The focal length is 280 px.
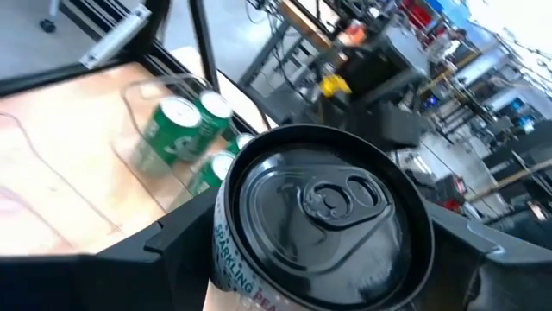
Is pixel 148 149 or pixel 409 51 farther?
pixel 148 149

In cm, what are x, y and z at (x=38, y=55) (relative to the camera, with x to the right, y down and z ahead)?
(-121.5, -52.2, 146.2)

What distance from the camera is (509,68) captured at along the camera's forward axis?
151.66 inches

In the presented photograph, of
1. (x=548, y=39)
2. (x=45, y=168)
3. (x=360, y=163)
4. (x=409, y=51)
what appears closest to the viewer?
(x=360, y=163)

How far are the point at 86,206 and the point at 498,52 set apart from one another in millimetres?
5058

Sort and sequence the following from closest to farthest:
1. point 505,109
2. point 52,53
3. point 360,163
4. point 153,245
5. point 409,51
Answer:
point 153,245
point 360,163
point 409,51
point 52,53
point 505,109

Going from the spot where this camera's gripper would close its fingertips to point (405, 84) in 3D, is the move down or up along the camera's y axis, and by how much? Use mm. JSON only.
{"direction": "up", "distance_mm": 88}

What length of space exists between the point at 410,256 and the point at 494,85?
5140 millimetres

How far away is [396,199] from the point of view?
8.4 cm

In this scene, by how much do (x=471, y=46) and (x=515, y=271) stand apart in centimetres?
503.6

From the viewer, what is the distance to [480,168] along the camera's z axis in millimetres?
4161

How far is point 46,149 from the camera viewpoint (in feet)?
1.257

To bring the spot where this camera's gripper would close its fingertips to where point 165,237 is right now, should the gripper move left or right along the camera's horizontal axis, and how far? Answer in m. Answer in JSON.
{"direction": "left", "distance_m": 0.036}

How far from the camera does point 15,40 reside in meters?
1.438

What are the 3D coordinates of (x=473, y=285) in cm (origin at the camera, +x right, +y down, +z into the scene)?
(4.8, 3.0, 6.6)

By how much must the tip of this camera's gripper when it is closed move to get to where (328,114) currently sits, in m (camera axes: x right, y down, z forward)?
(0.057, -0.067, 0.224)

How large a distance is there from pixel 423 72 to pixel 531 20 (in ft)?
15.847

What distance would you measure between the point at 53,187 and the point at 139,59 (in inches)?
13.29

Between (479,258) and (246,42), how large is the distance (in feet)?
9.309

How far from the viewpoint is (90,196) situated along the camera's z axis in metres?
0.381

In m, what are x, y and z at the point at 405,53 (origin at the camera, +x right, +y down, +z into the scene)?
(0.128, -0.097, 0.267)

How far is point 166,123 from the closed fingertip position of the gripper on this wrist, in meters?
0.308

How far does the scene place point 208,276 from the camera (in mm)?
89

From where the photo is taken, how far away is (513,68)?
12.563ft

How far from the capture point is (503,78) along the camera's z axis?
154.82 inches

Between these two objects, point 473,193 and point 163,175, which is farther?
point 473,193

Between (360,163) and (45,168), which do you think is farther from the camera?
(45,168)
